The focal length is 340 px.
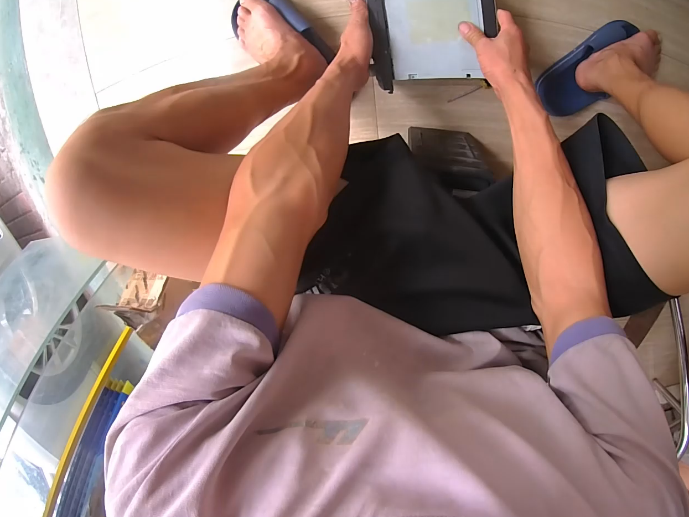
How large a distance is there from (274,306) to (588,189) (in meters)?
0.333

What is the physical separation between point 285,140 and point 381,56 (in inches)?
10.01

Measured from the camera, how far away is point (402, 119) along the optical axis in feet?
1.911

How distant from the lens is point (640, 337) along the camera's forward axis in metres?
0.822

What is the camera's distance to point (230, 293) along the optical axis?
20.7 cm

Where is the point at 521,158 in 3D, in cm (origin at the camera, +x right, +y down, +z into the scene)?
(19.0, -11.1, 32.1)

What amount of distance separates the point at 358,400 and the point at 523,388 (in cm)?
13.4

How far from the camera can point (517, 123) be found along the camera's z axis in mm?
326

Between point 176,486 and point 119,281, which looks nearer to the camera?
point 176,486

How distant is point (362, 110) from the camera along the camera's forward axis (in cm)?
58.7

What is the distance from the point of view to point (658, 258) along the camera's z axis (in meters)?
0.209

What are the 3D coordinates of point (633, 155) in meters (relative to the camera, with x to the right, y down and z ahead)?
(0.385, -0.146, 0.318)

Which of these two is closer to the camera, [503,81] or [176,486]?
[176,486]

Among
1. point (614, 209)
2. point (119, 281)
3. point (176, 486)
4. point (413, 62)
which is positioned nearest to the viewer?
point (176, 486)

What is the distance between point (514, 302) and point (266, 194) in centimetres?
25.5

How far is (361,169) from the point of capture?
36.6 cm

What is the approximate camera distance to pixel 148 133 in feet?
0.848

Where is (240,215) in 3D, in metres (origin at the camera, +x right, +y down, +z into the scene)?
(-0.078, -0.032, 0.244)

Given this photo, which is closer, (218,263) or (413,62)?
(218,263)

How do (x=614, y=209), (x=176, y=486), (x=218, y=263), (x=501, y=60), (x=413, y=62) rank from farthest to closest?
1. (x=413, y=62)
2. (x=501, y=60)
3. (x=614, y=209)
4. (x=218, y=263)
5. (x=176, y=486)

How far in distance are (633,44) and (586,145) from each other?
0.290 metres

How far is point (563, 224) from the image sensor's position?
0.274 m

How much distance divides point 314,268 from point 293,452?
0.201 m
